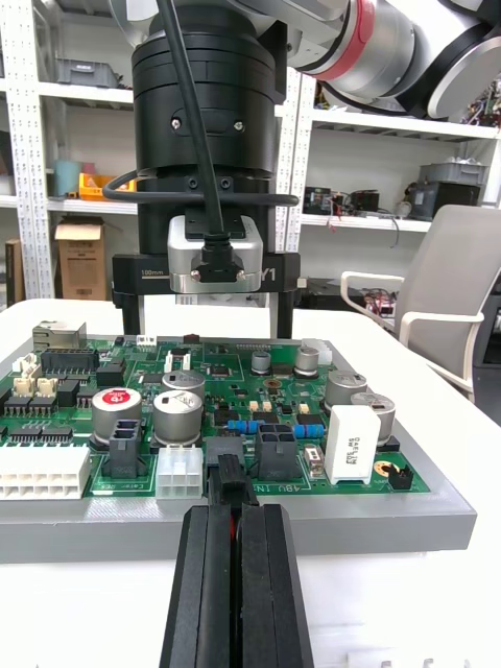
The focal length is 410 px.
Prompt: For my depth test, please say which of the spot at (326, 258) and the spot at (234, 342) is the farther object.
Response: the spot at (326, 258)

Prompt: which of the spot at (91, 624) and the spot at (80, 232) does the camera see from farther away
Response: the spot at (80, 232)

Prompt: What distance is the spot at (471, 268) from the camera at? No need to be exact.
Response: 126 cm

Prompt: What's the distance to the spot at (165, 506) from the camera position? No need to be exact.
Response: 12 cm

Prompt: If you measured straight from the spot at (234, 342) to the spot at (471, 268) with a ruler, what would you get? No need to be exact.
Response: 123 cm

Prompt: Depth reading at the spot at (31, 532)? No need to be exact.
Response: 11 cm

